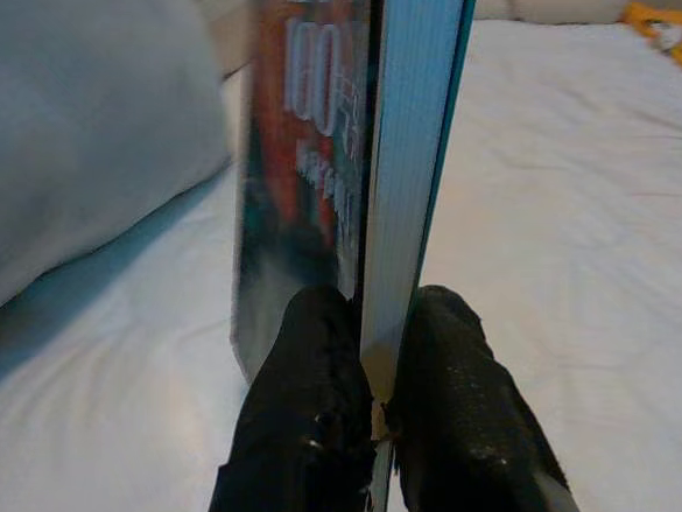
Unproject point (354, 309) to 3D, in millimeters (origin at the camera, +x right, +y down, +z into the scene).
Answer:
(2, 9, 75)

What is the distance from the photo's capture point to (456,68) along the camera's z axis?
0.205ft

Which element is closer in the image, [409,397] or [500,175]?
[409,397]

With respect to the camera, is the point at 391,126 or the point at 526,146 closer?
the point at 391,126

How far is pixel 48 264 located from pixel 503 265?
386mm

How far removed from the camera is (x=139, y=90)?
1.129ft

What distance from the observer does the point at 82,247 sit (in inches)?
13.60

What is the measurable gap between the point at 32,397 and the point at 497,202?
487mm

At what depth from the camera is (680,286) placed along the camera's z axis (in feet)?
1.538

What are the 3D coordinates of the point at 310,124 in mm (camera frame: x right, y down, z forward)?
(-8, -34, 120)

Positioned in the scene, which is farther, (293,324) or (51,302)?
(51,302)

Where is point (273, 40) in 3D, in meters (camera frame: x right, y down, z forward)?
(-0.021, -0.066, 0.143)

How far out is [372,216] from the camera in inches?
2.63

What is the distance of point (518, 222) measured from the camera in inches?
20.83

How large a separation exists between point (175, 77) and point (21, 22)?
12.5cm

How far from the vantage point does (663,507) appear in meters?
0.290

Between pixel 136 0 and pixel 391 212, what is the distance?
373mm

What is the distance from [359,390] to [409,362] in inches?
0.45

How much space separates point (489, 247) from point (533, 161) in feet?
0.826

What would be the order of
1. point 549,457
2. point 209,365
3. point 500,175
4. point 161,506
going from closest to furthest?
point 549,457
point 161,506
point 209,365
point 500,175

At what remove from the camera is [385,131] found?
6.3cm

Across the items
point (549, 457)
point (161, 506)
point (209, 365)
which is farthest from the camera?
point (209, 365)

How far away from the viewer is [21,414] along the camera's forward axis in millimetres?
277
